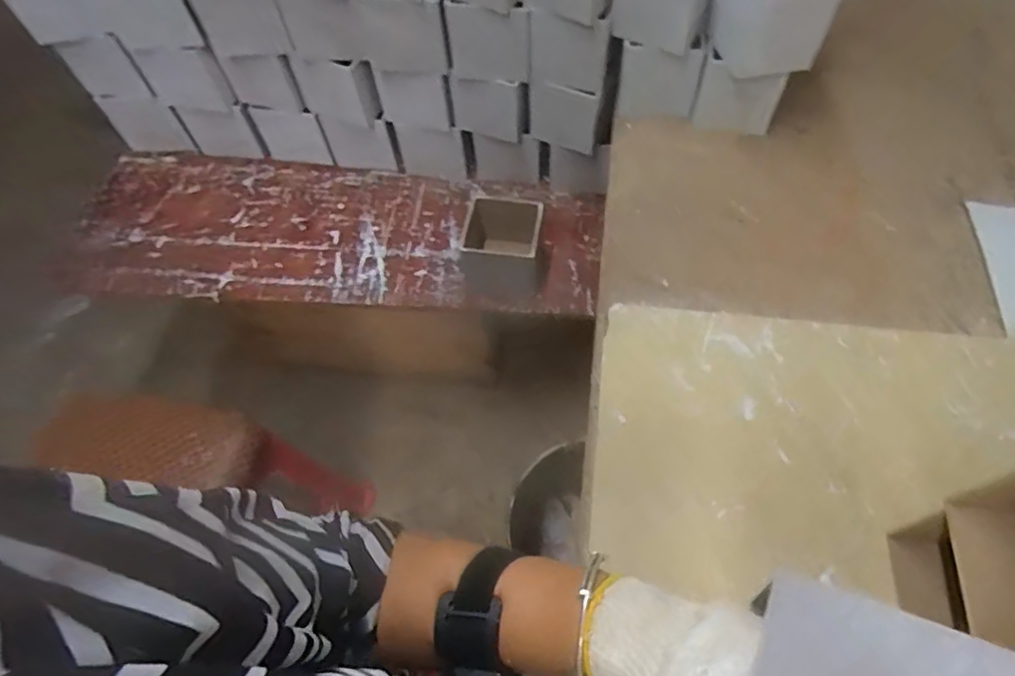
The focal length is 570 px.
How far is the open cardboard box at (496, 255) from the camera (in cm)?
91.3
